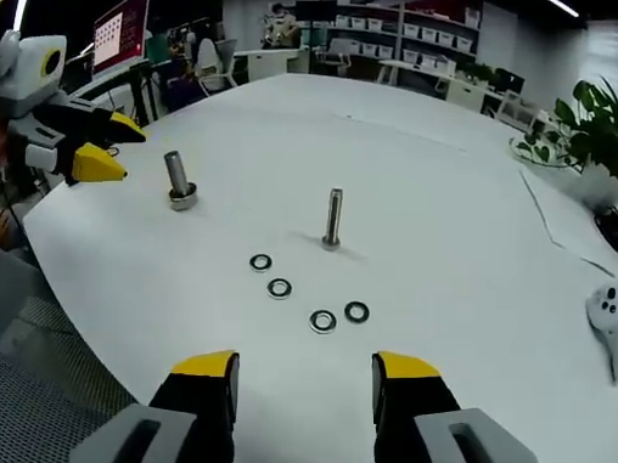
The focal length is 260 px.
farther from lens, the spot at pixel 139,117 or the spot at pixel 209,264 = The spot at pixel 139,117.
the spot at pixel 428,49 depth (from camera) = 363.4 centimetres.
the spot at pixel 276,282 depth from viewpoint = 20.6 centimetres.
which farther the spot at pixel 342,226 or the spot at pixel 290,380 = The spot at pixel 342,226.
